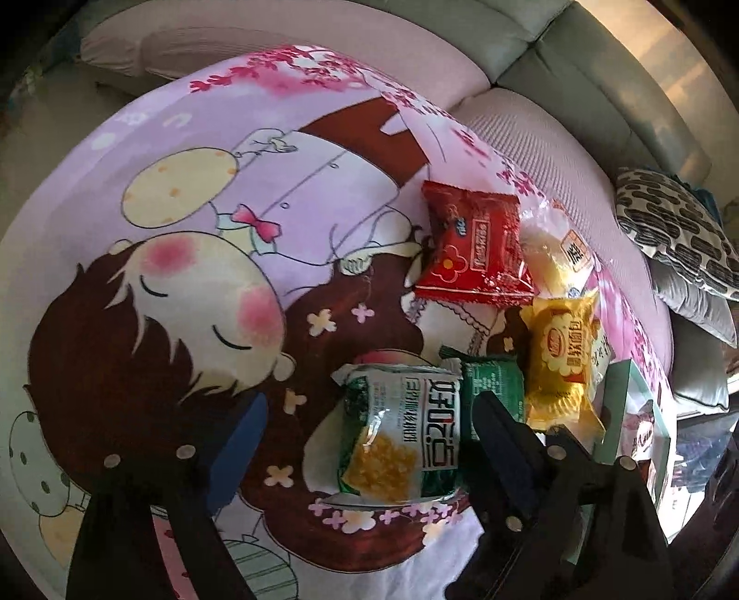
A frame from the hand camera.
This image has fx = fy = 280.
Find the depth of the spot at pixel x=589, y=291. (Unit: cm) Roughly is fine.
Around 24 centimeters.

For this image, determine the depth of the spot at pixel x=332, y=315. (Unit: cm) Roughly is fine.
Approximately 14 centimeters.

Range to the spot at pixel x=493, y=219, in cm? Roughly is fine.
14 centimeters.

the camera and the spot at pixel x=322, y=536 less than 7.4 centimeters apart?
No.

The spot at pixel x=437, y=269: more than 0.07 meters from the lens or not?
Yes.

